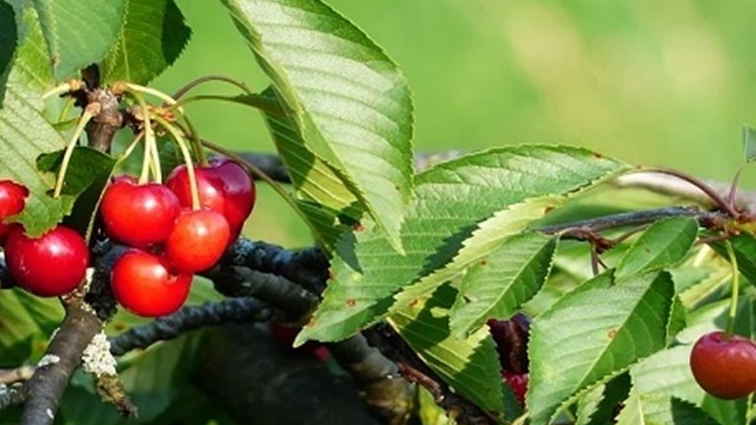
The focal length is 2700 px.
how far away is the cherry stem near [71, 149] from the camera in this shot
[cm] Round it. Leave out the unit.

69

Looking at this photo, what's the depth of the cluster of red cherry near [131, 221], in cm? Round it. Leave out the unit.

69

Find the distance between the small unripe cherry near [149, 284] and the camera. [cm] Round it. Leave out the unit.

70

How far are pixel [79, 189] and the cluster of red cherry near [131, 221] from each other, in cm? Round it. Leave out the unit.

2

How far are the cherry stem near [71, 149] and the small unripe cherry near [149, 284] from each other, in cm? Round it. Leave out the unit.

4

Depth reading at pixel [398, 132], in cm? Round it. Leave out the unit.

66

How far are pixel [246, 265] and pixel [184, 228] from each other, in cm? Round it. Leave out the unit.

8

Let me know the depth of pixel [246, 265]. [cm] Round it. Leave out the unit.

77

